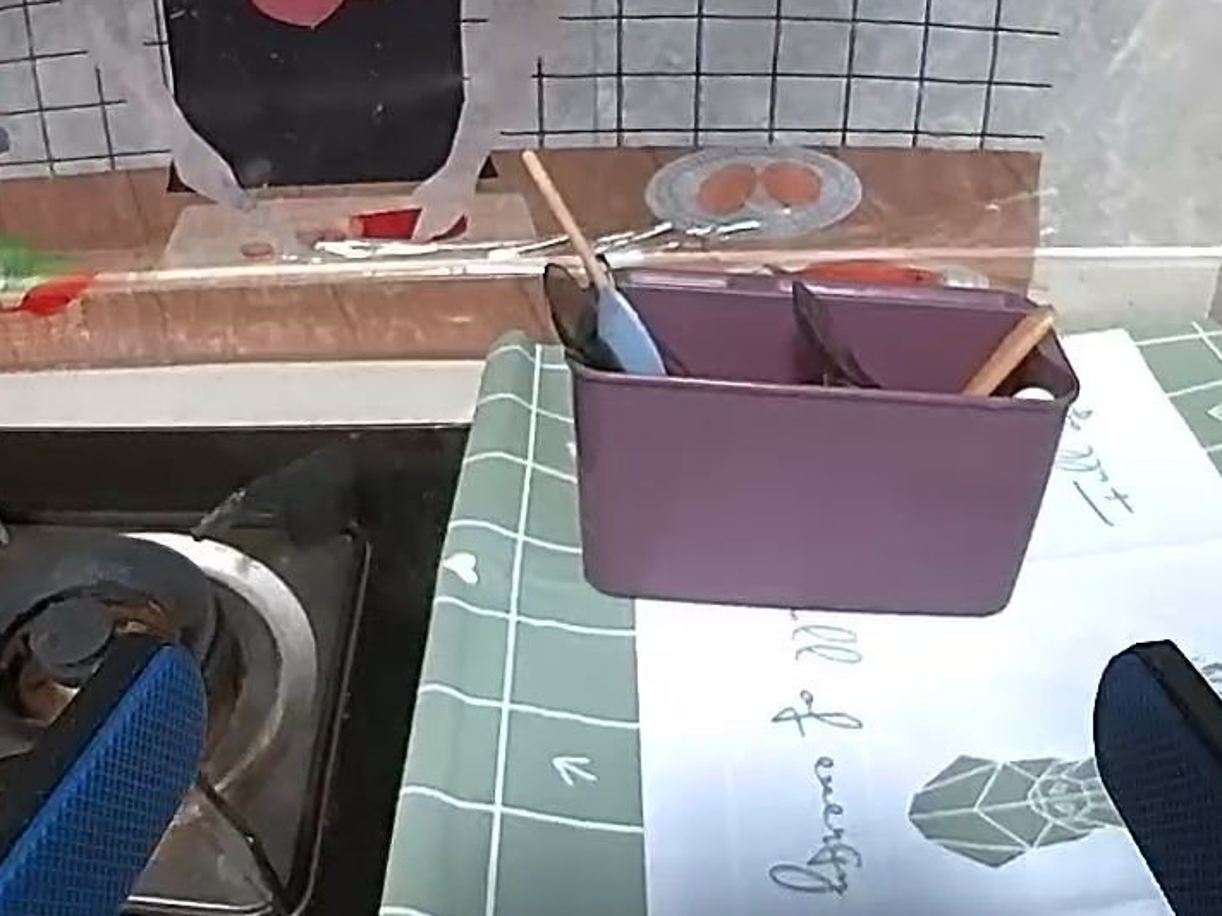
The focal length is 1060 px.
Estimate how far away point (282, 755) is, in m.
0.335
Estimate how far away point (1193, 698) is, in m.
0.089
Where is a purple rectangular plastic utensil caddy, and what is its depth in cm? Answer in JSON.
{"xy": [760, 488], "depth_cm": 39.3}
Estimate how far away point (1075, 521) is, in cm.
46.4
